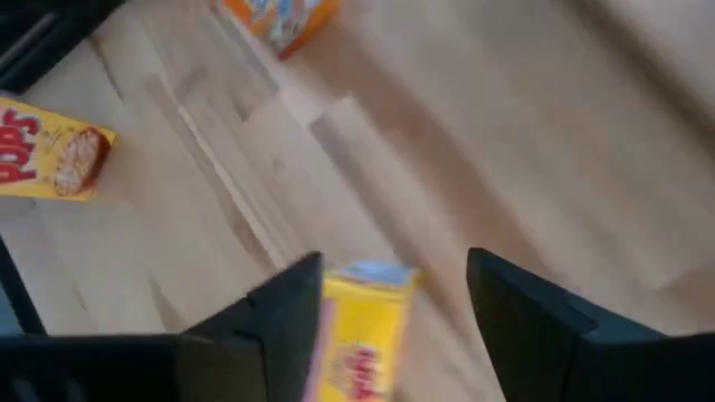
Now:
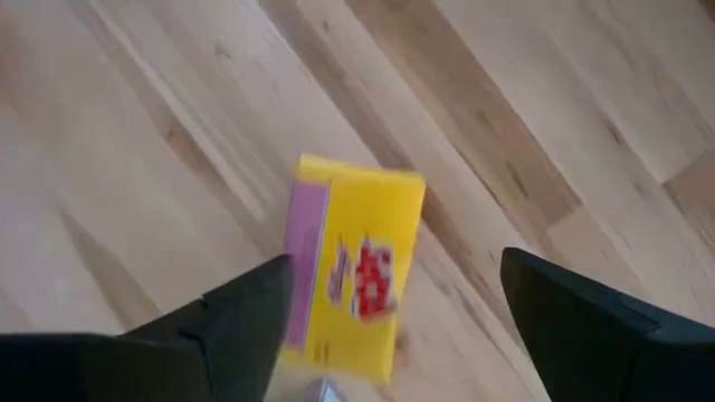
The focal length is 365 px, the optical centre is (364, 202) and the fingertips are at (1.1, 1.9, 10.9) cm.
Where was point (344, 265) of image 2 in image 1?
[345, 363]
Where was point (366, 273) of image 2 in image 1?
[361, 370]
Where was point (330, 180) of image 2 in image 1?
[340, 298]
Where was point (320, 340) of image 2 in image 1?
out of view
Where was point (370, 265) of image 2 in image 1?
[364, 365]
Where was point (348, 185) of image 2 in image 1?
[352, 303]
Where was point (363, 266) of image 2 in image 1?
[359, 366]
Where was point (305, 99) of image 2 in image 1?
[341, 204]
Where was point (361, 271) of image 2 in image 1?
[357, 369]
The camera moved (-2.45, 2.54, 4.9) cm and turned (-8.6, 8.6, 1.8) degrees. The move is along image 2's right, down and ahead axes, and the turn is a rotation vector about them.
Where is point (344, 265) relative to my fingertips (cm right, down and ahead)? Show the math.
In image 1: (345, 363)
Lens distortion: small
With the camera's turn undone = (345, 363) rotated by (8.6, -8.6, -1.8) degrees = (296, 305)
Shift in x = 296 - 344 = -48 px
Pixels from centre = 296 - 364 = -68 px
Depth = (focal length × move right - pixels from centre × move ahead) / shift = (365 × (-2.45) - (-68) × 4.9) / (-48) = (-894.25 - (-333.2)) / (-48) = -561.05 / (-48) = 11.7 cm
Right of the camera = (x - centre x) × depth / focal length = (344 - 364) × 11.7 / 365 = -0.6 cm
Down from the camera = (y - centre y) × depth / focal length = (265 - 202) × 11.7 / 365 = 2.0 cm
Offset = (right, down, depth) - fingertips = (-0.6, 2.0, 11.7) - (1.1, 1.9, 10.9) = (-1.7, 0.1, 0.8) cm
Between the fingers? maybe
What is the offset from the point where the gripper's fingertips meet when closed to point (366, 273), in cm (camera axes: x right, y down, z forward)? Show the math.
In image 1: (361, 370)
Lens distortion: small
With the camera's turn undone = (361, 370) rotated by (8.6, -8.6, -1.8) degrees = (312, 310)
Shift in x = 312 - 366 = -54 px
Pixels from centre = 312 - 364 = -52 px
Depth = (focal length × move right - pixels from centre × move ahead) / shift = (365 × (-2.45) - (-52) × 4.9) / (-54) = (-894.25 - (-254.8)) / (-54) = -639.45 / (-54) = 11.8 cm
Right of the camera = (x - centre x) × depth / focal length = (366 - 364) × 11.8 / 365 = 0.1 cm
Down from the camera = (y - centre y) × depth / focal length = (273 - 202) × 11.8 / 365 = 2.3 cm
Offset = (right, down, depth) - fingertips = (0.1, 2.3, 11.8) - (1.1, 1.9, 10.9) = (-1.0, 0.4, 0.9) cm
Between the fingers? maybe
